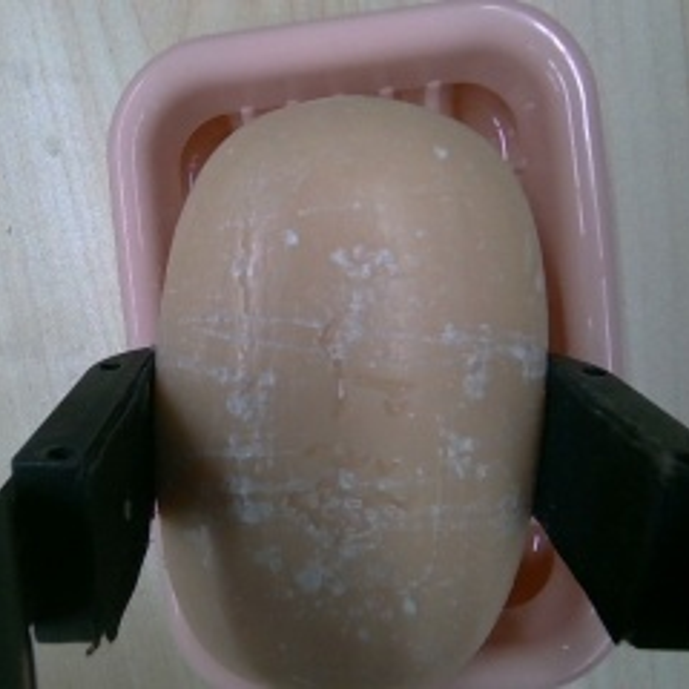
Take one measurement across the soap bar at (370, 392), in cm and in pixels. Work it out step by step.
True span ≈ 5.2 cm
Edges: (156, 385), (540, 399)
Span in the image = √((540 - 156)² + (399 - 385)²) = 384 px
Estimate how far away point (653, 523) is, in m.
0.067
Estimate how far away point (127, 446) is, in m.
0.079
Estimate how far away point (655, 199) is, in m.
0.133
